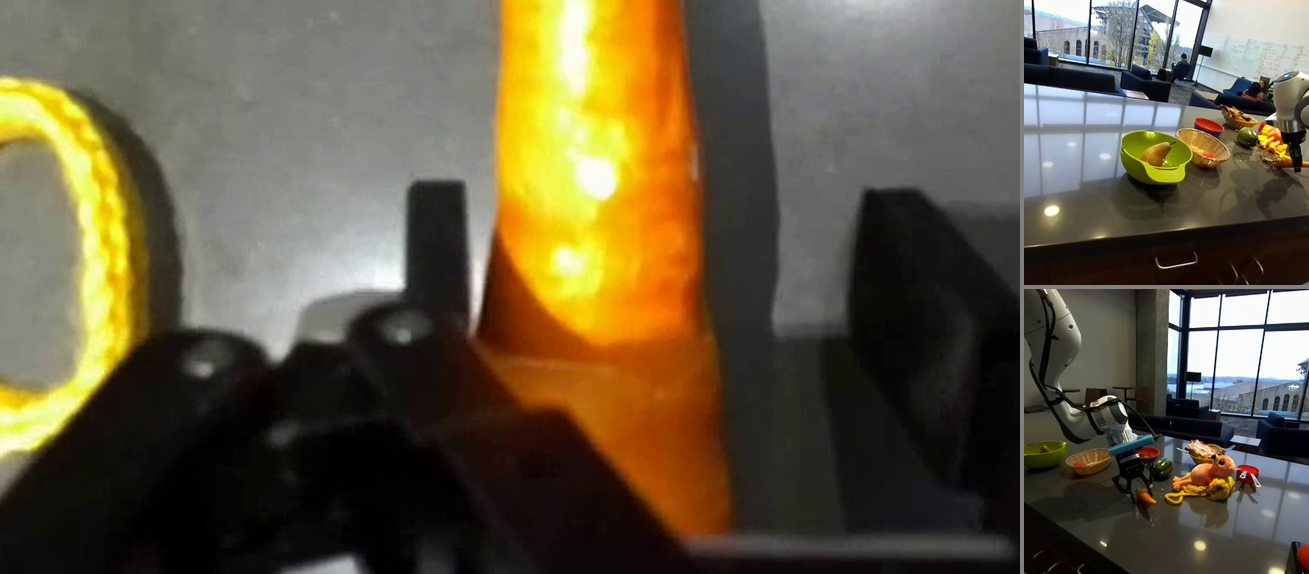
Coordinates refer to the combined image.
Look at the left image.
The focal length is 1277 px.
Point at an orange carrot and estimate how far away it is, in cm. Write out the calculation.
Location: (586, 29)
Endpoints: (496, 116), (692, 97)
Size in the image = √((692 - 496)² + (116 - 97)²) = 197 px
Actual size ≈ 2.5 cm
Depth = focal length · actual size / size in the image = 1277 · 2.5 / 197 = 16.2 cm
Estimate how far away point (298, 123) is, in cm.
22.0
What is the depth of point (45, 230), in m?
0.22
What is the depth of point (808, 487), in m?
0.19
